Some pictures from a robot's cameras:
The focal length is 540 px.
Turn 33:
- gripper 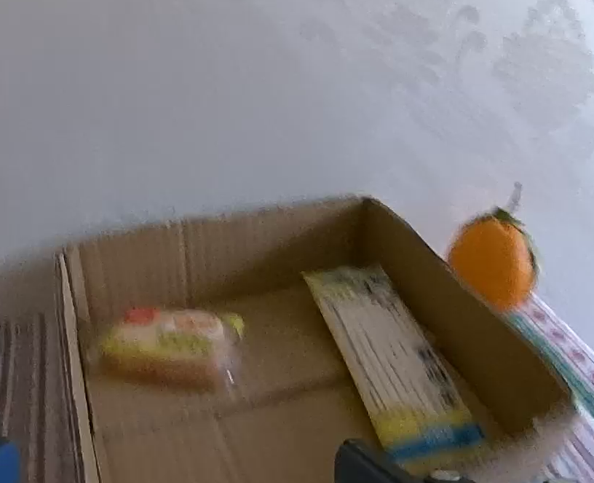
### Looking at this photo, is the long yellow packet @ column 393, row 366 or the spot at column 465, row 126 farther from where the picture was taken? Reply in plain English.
The spot at column 465, row 126.

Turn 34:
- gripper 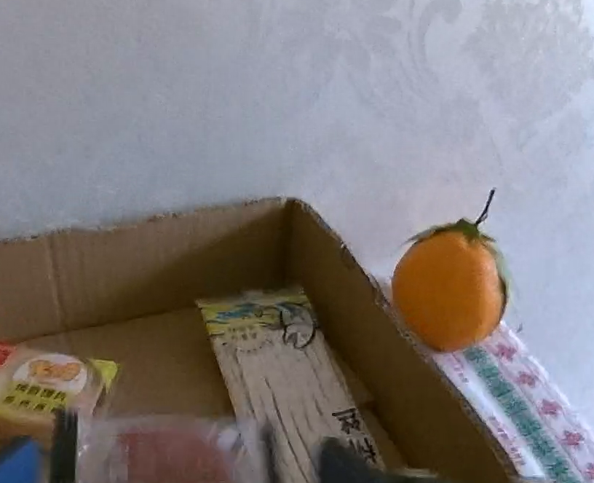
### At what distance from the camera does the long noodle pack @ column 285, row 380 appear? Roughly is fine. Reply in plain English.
About 11 inches from the camera.

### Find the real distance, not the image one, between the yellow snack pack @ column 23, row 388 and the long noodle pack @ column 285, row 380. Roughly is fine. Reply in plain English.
I'd say 5 inches.

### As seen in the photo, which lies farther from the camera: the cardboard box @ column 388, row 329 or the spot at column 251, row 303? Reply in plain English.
The spot at column 251, row 303 sits farther back.

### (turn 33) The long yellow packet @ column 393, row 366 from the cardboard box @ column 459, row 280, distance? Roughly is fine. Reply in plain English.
Around 3 inches, point to point.

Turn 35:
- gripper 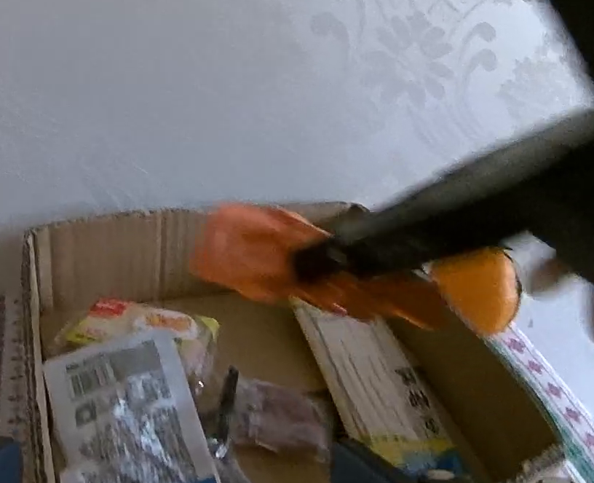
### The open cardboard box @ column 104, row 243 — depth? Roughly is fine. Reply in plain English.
Estimated at 14 inches.

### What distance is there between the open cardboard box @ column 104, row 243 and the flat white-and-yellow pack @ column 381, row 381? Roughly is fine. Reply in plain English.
Roughly 8 inches.

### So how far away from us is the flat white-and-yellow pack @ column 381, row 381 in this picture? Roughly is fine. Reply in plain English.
Approximately 13 inches.

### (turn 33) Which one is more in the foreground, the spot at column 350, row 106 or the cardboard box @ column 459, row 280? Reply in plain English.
The cardboard box @ column 459, row 280 is closest.

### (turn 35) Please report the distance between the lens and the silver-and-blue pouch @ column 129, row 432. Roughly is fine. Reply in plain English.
I'd say 10 inches.

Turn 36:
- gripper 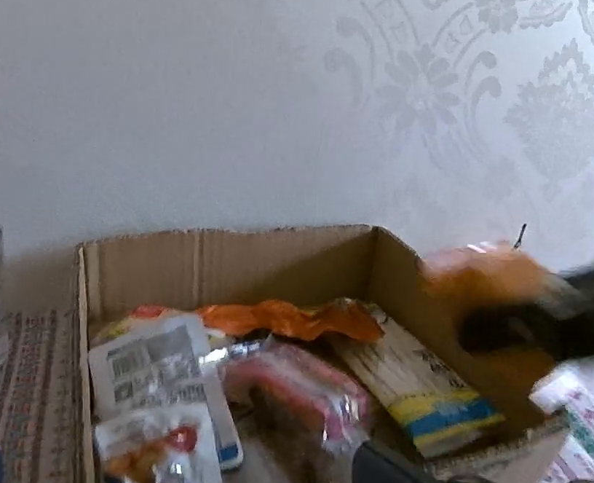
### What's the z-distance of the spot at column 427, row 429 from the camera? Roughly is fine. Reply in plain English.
It's 11 inches away.

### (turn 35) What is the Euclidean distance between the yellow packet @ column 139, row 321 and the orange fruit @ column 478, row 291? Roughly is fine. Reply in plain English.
Somewhere around 10 inches.

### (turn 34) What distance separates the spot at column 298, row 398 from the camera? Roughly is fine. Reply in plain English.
Roughly 11 inches from the viewpoint.

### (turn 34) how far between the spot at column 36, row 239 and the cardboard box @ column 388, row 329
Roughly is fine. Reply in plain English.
Around 8 inches, point to point.

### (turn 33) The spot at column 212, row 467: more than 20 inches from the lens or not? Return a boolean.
false

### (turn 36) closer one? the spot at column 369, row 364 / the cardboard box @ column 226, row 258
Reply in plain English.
The spot at column 369, row 364.

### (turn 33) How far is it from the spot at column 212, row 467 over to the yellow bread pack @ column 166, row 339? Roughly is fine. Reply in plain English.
~4 inches

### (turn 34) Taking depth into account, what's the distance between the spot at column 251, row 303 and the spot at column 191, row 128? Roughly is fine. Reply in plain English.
Approximately 4 inches.

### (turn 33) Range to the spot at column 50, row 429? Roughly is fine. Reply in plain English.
About 12 inches.

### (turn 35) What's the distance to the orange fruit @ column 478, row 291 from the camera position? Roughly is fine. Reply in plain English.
Roughly 16 inches.

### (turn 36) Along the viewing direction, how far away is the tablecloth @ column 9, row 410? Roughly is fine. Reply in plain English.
Its depth is about 12 inches.

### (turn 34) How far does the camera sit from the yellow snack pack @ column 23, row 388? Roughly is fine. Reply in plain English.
It's 9 inches away.

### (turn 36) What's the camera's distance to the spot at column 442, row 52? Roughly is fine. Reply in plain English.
Its depth is about 17 inches.

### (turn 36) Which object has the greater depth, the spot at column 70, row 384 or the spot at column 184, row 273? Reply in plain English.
It would be the spot at column 184, row 273.

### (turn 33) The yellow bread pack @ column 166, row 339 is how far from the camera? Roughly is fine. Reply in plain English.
Around 13 inches.

